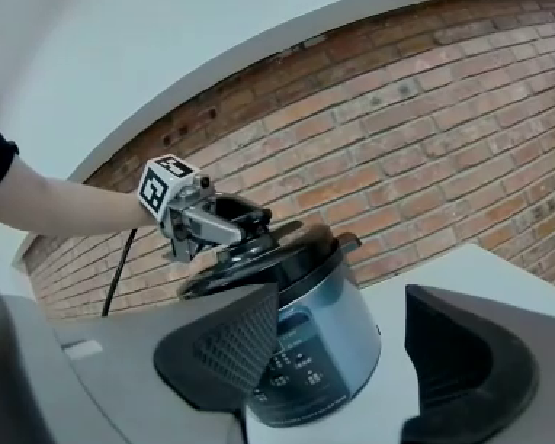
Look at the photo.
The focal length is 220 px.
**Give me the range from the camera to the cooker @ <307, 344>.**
21.6 centimetres.

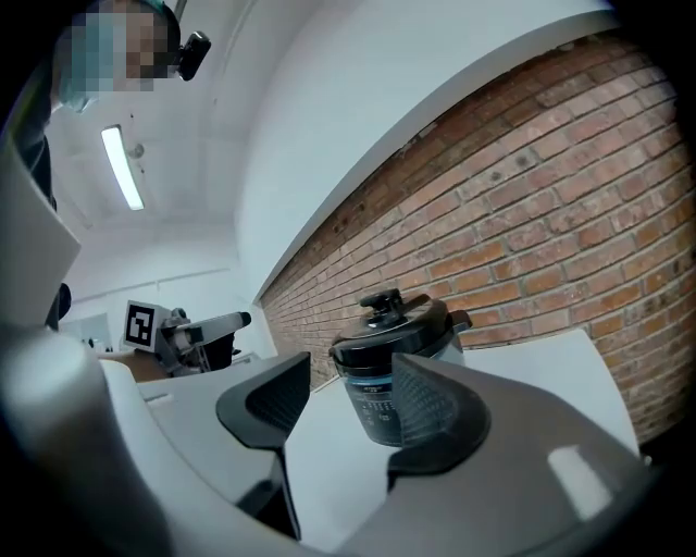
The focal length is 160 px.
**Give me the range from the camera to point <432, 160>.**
41.5 centimetres.

